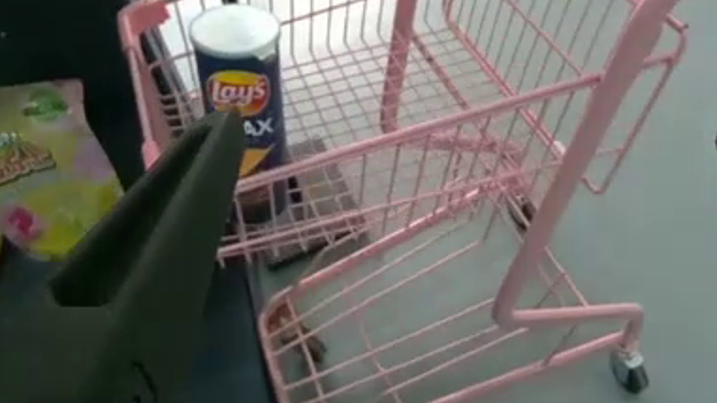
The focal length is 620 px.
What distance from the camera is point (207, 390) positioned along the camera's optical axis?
1.05m

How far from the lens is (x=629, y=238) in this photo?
1.30 meters

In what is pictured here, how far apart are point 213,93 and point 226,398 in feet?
2.22

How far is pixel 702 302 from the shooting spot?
3.920ft

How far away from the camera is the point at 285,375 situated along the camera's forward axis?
1.11m

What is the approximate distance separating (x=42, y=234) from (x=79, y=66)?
23.8cm

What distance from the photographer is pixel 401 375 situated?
44.50 inches

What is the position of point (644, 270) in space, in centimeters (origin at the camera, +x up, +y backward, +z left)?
(-14.7, -125.0, -59.9)

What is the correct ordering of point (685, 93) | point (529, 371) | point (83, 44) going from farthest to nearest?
point (685, 93), point (529, 371), point (83, 44)

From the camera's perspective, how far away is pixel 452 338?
117.0 cm

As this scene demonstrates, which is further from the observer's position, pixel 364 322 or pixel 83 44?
pixel 364 322

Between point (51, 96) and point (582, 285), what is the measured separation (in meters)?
1.01

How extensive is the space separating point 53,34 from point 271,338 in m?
0.60

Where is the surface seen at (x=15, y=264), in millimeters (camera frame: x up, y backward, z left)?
(-69, -750, 381)

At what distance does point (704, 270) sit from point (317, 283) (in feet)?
2.63

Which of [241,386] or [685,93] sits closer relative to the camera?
[241,386]

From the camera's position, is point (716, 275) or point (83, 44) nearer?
point (83, 44)

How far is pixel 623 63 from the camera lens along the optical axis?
0.48m

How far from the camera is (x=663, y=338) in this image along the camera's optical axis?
3.818 ft

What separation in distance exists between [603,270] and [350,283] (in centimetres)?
52.5

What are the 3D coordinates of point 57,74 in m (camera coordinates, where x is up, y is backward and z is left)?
(0.164, -0.828, 0.383)

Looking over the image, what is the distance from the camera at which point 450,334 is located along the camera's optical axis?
3.858 ft

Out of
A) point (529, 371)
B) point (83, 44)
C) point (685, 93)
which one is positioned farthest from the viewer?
point (685, 93)
